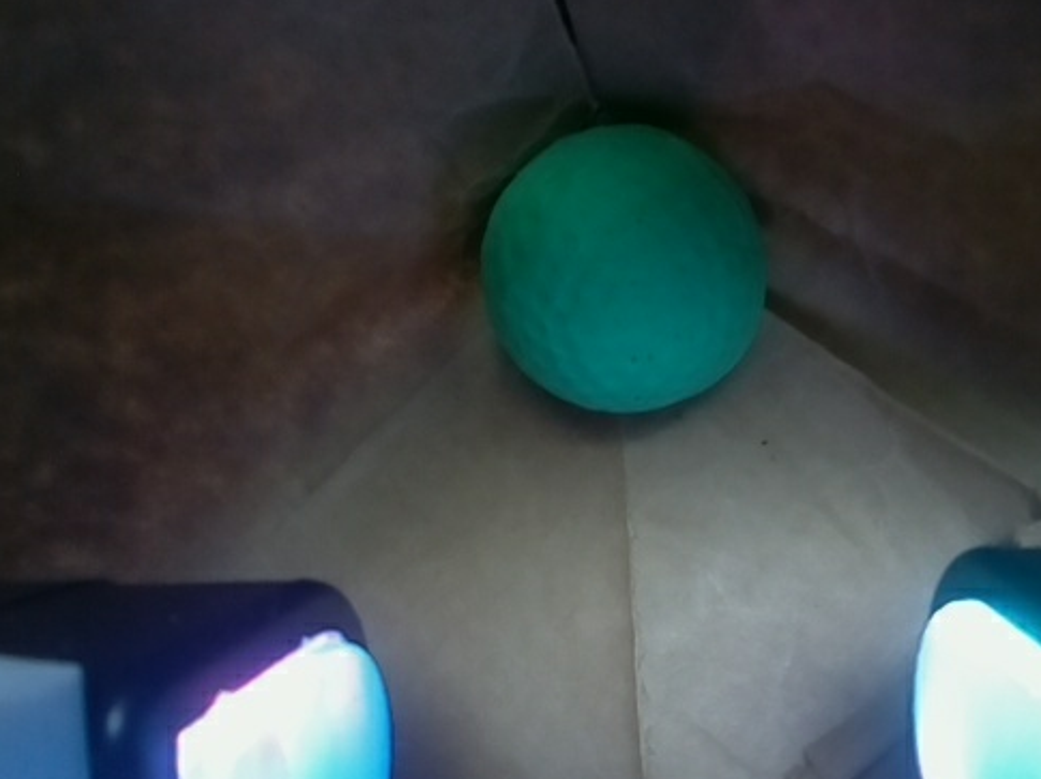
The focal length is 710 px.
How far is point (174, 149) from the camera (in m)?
0.08
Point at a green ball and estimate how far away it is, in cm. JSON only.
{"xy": [621, 247], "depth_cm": 9.1}
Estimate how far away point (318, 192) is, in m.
0.09
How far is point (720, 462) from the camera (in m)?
0.11
